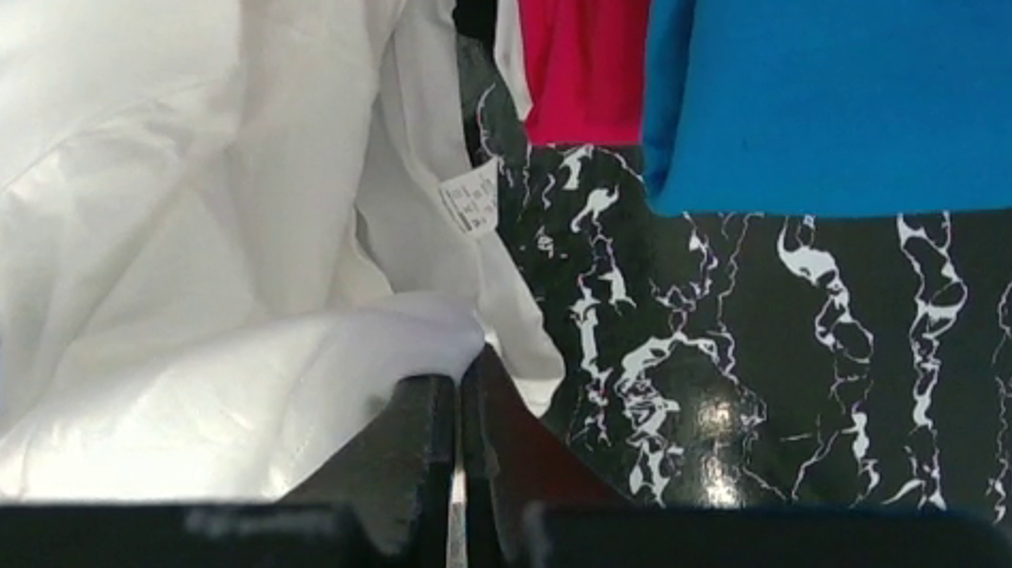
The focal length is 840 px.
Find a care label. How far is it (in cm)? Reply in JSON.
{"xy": [466, 195], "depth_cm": 29.3}
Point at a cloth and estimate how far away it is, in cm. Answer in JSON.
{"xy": [897, 28], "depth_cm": 17.5}
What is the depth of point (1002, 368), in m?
0.406
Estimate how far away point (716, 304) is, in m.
0.359
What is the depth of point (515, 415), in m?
0.106
